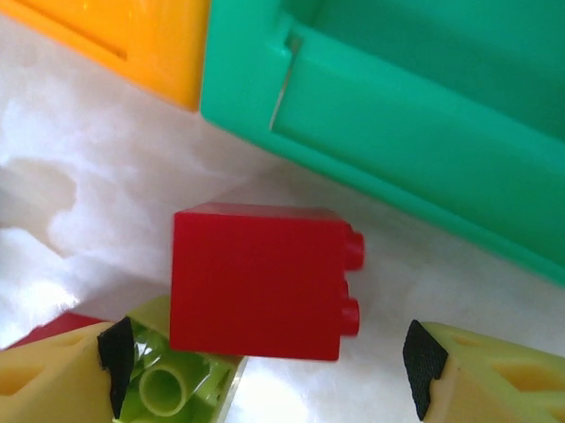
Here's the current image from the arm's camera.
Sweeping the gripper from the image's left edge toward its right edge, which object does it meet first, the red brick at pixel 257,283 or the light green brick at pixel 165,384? the light green brick
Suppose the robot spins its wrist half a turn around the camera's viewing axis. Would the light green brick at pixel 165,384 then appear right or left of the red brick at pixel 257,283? right
